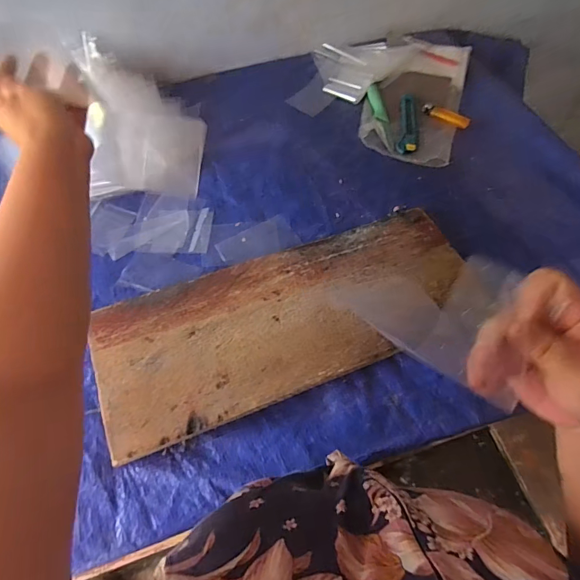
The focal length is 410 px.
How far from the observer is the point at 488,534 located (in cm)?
26.3

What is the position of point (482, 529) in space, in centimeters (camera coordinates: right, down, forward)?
(11.9, 14.8, 26.7)

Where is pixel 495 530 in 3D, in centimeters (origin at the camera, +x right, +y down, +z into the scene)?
(12.8, 15.0, 26.9)

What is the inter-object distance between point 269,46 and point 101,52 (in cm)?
29.3

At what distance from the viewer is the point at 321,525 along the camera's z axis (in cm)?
26.8

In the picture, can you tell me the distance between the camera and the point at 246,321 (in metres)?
0.50

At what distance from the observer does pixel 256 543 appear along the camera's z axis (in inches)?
10.10

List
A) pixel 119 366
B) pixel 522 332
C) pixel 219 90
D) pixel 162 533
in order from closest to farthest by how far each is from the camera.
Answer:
pixel 522 332 → pixel 162 533 → pixel 119 366 → pixel 219 90

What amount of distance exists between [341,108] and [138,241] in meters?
0.42

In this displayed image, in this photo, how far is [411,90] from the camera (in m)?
0.75

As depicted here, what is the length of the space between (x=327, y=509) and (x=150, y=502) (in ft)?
0.76

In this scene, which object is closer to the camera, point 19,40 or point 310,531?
point 310,531

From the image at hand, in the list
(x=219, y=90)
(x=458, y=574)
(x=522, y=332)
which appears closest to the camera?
(x=458, y=574)

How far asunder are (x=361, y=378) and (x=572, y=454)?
223 millimetres

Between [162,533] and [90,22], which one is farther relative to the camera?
[90,22]

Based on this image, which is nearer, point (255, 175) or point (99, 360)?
point (99, 360)

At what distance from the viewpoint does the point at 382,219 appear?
61.6 cm

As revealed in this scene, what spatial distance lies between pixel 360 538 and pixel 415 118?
0.65 metres

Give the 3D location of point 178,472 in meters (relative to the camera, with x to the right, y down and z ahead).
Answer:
(-0.119, 0.192, 0.441)

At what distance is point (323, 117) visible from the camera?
0.71 metres

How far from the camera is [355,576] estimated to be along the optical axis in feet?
0.79

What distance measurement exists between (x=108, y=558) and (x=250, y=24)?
2.582ft

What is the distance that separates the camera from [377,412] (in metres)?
0.48
